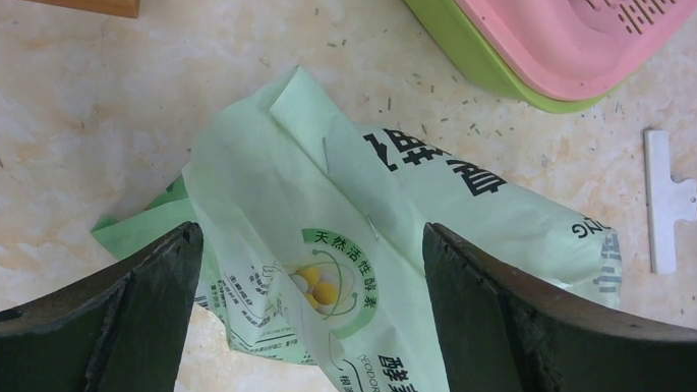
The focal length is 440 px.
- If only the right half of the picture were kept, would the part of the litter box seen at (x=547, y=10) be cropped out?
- no
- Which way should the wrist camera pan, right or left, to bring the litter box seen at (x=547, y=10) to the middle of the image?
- right
